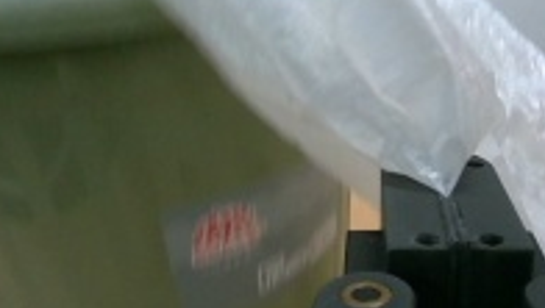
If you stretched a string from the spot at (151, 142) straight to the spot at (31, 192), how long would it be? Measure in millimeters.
38
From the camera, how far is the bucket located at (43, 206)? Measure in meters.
0.197
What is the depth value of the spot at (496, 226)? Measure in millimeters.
80
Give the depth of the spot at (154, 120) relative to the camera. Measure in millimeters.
185
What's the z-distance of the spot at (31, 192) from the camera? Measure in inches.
7.7
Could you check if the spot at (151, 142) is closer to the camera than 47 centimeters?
yes
